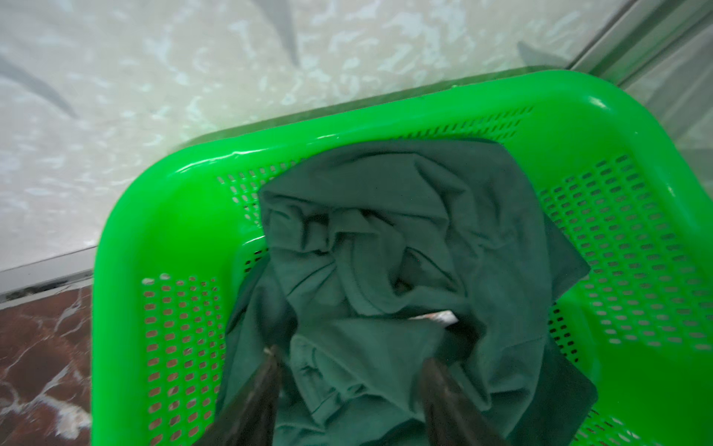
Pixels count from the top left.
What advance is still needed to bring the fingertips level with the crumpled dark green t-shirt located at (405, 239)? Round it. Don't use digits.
nine centimetres
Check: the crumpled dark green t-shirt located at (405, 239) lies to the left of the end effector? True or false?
false
